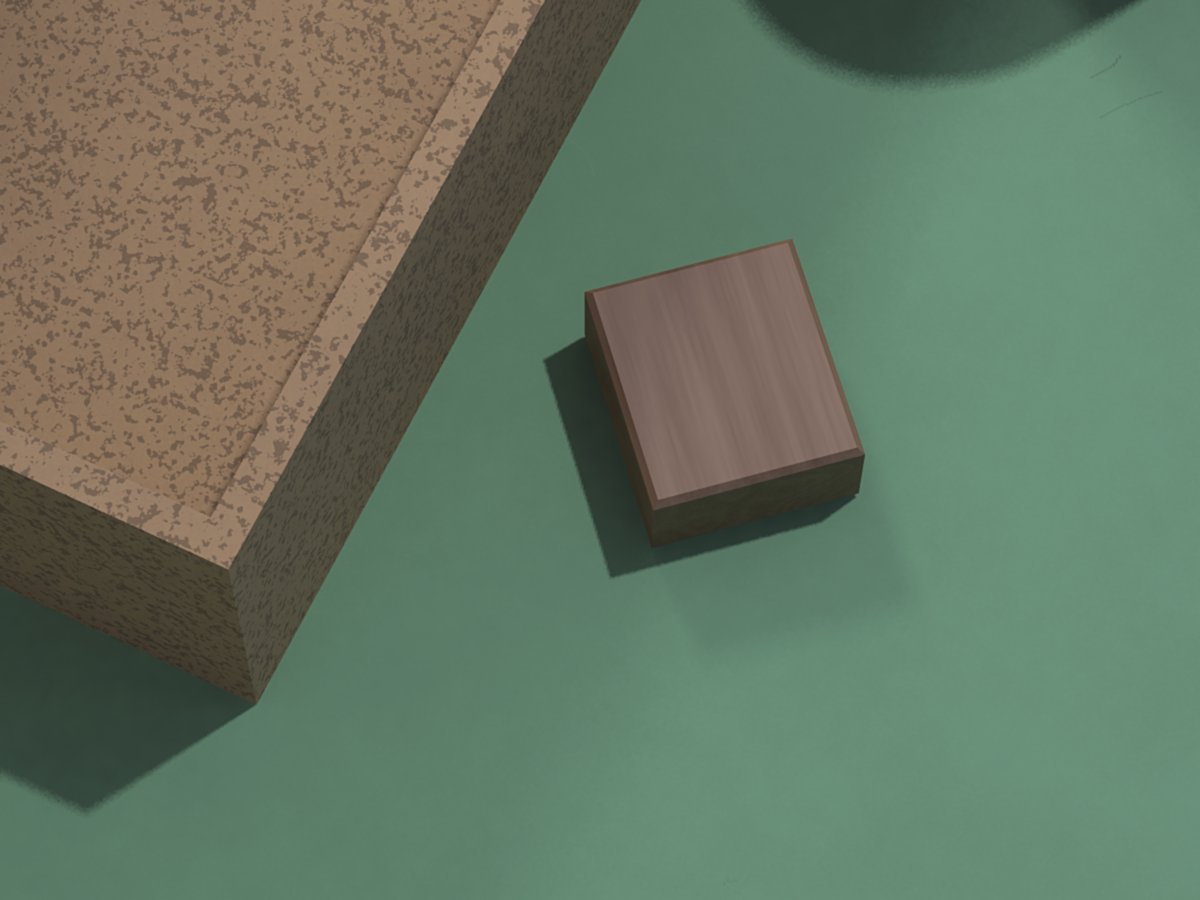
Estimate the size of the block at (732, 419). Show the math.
Real span ≈ 5.4 cm
Edge pixels: (684, 266), (763, 518)
Span in pixels = √((763 − 684)² + (518 − 266)²) = 264 px
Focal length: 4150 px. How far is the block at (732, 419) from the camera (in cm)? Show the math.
Depth = focal length × real span / span in pixels = 4150 × 5.4 / 264 = 84.9 cm
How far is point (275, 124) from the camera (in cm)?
88.7
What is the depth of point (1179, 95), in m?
0.894
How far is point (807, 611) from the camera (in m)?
0.848
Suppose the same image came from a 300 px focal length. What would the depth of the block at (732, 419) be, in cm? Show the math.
Depth = focal length × real span / span in pixels = 300 × 5.4 / 264 = 6.1 cm
